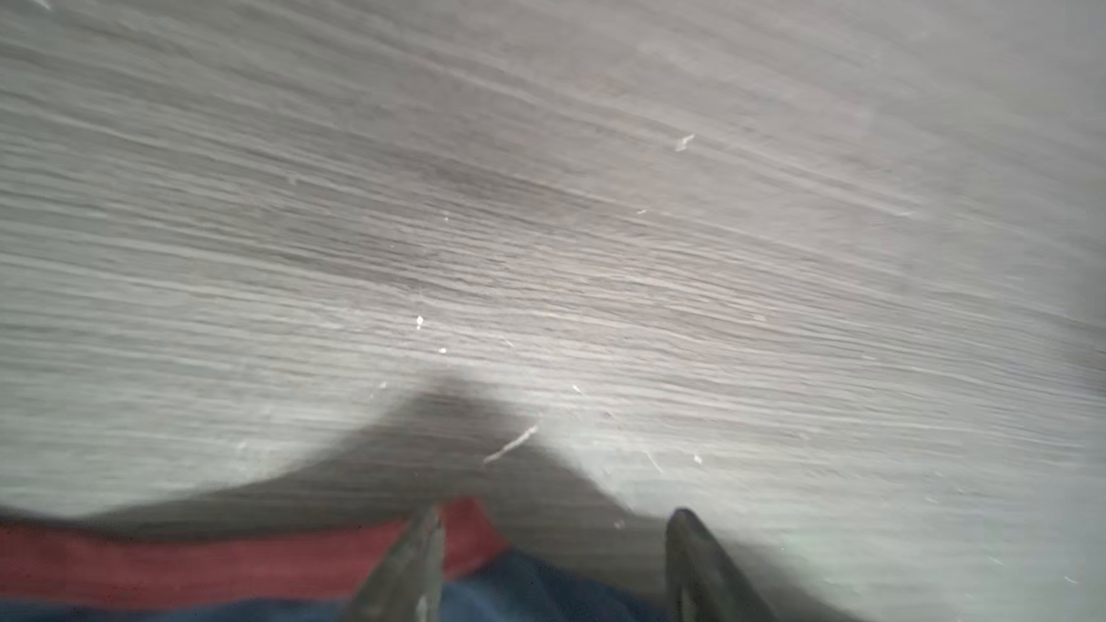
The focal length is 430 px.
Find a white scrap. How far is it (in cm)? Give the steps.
Pixel: (532, 428)
Edge pixels: (484, 464), (537, 428)
Span in pixels = √((537 − 484)² + (464 − 428)²) = 64 px
Real span ≈ 2.4 cm
Depth = focal length × real span / span in pixels = 430 × 2.4 / 64 = 16.1 cm
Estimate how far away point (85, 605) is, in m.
0.128
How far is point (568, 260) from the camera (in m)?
0.154
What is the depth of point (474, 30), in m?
0.133
